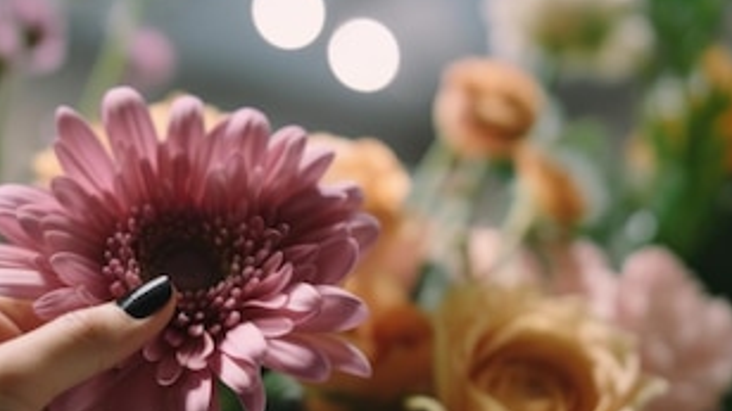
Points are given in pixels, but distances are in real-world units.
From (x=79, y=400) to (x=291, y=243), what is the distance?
0.27 feet

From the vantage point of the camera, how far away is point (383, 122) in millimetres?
3736

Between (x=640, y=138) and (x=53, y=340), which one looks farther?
(x=640, y=138)

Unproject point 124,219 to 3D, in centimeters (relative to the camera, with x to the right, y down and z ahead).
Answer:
(-8, 0, 33)

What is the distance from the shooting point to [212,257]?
0.33 metres

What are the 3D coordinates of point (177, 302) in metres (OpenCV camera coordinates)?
(-0.06, 0.03, 0.31)

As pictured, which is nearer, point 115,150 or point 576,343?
point 115,150

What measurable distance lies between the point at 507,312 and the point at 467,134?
0.18m

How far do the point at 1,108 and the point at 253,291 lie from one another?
0.26 meters

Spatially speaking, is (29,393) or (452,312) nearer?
(29,393)

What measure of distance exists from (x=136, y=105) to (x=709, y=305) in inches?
14.3

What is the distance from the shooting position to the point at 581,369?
44 cm

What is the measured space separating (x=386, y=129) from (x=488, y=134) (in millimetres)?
3096

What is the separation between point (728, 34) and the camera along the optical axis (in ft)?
2.92

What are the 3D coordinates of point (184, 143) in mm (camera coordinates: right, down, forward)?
(-59, -20, 331)

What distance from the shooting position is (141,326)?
298 mm

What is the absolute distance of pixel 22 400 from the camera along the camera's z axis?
29cm

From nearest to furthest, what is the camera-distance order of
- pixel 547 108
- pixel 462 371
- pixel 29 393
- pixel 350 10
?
1. pixel 29 393
2. pixel 462 371
3. pixel 547 108
4. pixel 350 10

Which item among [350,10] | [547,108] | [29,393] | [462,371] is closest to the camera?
[29,393]

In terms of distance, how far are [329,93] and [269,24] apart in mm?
2612

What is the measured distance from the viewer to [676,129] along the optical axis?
0.72 metres

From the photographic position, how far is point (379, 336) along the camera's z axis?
44 cm

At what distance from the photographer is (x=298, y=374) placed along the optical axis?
0.29 metres
